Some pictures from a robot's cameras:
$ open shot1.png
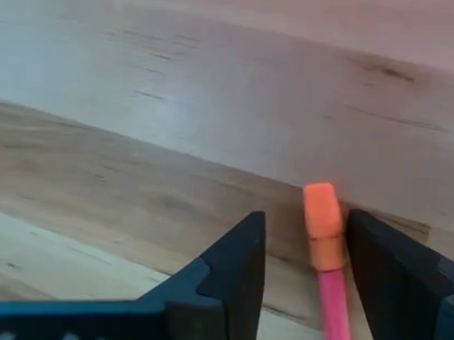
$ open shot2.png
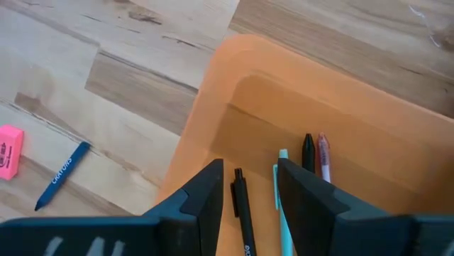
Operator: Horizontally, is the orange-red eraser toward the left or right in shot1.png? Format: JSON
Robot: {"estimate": "right"}
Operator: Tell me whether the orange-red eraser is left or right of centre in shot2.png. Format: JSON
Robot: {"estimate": "left"}
